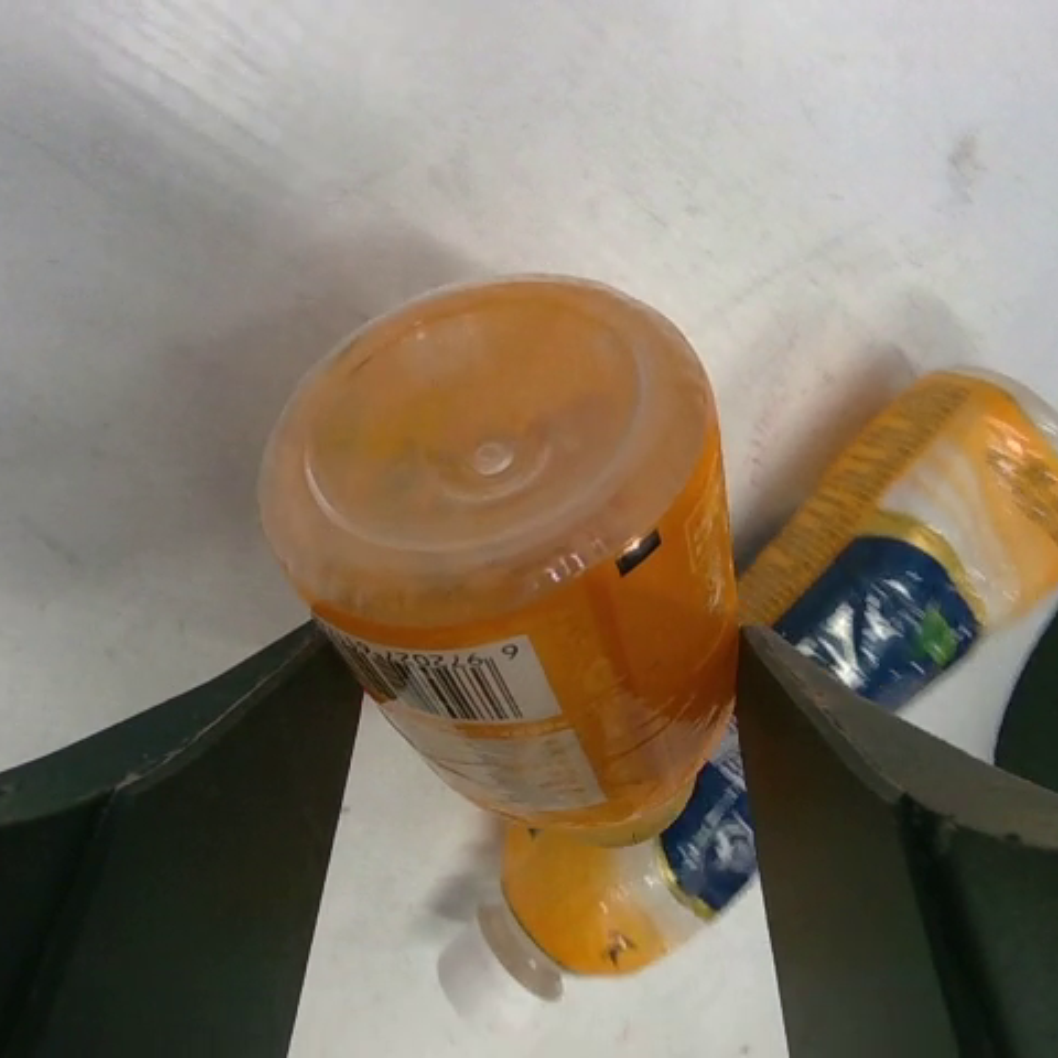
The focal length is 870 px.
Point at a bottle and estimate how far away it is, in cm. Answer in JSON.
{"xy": [494, 490], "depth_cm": 10.8}
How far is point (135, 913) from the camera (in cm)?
7.4
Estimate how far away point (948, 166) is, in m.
0.229
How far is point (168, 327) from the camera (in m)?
0.150
